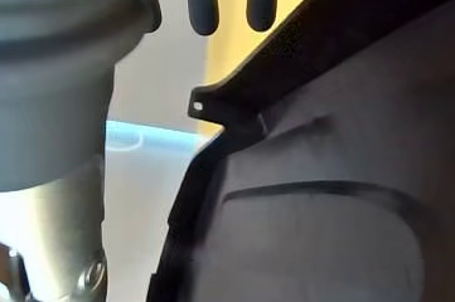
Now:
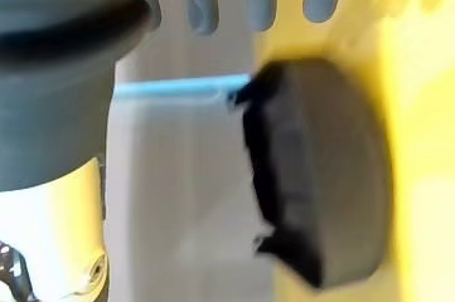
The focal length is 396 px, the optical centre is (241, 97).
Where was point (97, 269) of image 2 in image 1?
on the gripper
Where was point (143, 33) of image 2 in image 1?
on the gripper
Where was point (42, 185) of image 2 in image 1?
on the gripper
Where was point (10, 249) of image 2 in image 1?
on the gripper
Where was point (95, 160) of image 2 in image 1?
on the gripper
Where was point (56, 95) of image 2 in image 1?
on the gripper
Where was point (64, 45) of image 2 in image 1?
on the gripper
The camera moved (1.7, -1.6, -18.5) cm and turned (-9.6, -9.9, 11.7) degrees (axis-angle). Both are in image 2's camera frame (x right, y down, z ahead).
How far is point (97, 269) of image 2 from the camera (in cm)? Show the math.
Same point in image 1: it moves with the camera, so can't triangulate
Depth by eye ~ 9.3 cm
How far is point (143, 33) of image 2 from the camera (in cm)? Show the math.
Same point in image 1: it moves with the camera, so can't triangulate
Depth by eye ~ 6.7 cm
